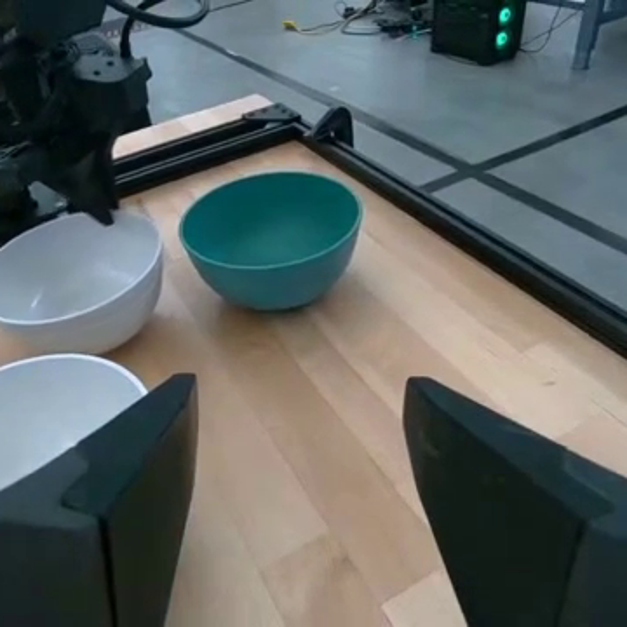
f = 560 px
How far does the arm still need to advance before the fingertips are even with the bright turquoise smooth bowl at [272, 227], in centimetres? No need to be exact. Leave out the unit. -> 43
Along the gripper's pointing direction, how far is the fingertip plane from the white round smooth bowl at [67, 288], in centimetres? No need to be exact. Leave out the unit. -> 38
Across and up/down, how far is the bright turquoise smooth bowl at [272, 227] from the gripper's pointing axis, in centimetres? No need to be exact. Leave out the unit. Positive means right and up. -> 1, -6
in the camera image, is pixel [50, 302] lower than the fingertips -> no
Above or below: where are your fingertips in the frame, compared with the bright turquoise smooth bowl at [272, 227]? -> below
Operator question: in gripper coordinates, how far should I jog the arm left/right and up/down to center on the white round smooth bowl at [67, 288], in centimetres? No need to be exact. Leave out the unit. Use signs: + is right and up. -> -18, -10
